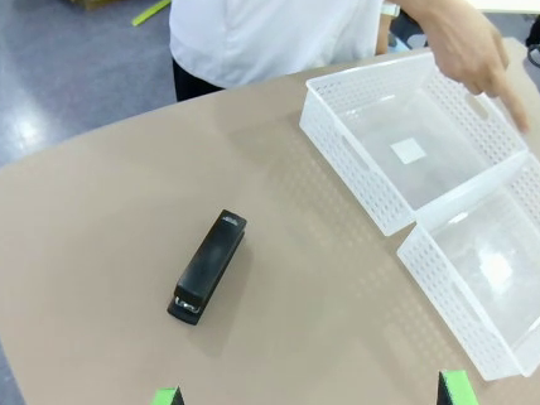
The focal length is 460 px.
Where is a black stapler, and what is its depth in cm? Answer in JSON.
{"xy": [210, 268], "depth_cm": 42.0}
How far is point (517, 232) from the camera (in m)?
0.614
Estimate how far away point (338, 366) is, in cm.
46.2
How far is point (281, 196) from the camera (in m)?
0.537
